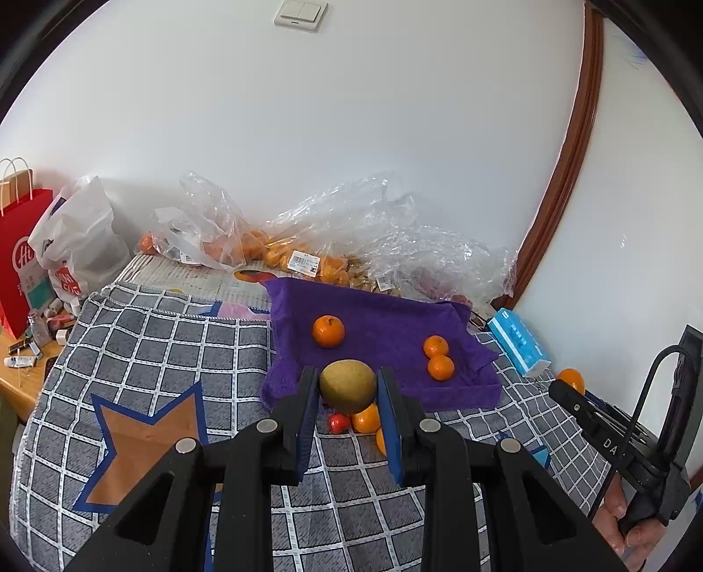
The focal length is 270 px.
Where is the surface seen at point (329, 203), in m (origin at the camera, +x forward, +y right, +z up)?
(0.464, -0.031, 0.186)

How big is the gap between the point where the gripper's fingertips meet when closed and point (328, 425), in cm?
15.5

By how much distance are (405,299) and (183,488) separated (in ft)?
1.510

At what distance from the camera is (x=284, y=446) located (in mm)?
71

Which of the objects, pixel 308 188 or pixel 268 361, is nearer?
pixel 268 361

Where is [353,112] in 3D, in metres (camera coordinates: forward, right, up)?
(0.424, 0.011, 0.373)

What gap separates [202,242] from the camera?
0.345m

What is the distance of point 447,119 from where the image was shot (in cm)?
45.5

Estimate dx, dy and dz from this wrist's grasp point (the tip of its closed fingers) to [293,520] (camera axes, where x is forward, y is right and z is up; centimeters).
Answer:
(3.6, -4.4, -13.9)

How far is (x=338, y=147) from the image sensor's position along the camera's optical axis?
46.3 centimetres

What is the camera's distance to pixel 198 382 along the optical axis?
0.247 meters

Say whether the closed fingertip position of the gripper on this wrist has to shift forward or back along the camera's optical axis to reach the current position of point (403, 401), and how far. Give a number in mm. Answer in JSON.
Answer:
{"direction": "back", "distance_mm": 39}

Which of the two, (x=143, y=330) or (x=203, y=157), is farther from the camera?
(x=203, y=157)

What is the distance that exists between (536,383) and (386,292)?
377 millimetres

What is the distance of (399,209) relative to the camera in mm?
543

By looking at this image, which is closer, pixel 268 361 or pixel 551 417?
pixel 268 361

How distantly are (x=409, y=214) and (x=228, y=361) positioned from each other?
17.85 inches

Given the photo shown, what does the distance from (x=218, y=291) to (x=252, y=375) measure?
0.170 m

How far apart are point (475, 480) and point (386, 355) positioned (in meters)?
0.324

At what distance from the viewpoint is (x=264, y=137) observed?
1.386 feet

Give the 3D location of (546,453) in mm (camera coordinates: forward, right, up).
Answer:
(283, 306, -225)

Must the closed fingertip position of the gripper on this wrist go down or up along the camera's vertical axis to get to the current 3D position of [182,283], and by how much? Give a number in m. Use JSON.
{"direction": "up", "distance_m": 0.070}

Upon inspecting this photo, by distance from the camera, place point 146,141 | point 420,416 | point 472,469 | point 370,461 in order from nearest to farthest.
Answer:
point 472,469 < point 420,416 < point 370,461 < point 146,141

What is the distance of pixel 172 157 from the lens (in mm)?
393

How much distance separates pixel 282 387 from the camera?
250mm

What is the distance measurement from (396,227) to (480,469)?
0.503 metres

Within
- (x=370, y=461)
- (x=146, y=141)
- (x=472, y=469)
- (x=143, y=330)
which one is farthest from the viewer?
(x=146, y=141)
